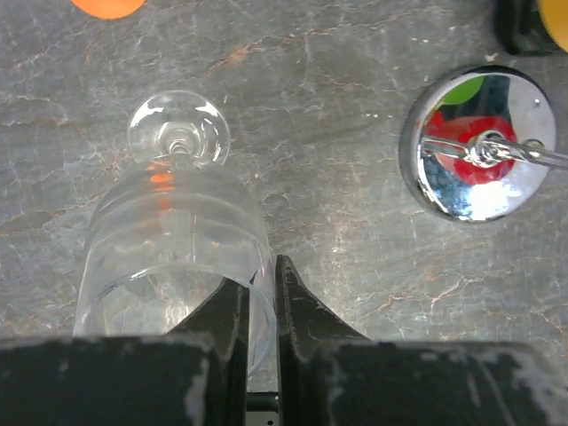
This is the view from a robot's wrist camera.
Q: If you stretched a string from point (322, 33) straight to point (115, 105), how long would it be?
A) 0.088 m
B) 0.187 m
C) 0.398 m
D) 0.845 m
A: B
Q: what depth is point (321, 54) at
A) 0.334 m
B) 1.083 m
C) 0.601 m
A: A
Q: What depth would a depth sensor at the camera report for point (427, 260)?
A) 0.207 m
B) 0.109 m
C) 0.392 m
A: C
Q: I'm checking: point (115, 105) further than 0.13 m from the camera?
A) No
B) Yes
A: B
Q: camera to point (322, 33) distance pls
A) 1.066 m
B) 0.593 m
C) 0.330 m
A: C
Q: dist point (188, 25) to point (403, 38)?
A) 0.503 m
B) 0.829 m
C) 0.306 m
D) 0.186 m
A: D
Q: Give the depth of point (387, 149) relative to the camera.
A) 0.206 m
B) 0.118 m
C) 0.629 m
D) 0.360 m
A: D
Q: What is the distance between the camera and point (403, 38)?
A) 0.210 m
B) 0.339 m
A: B
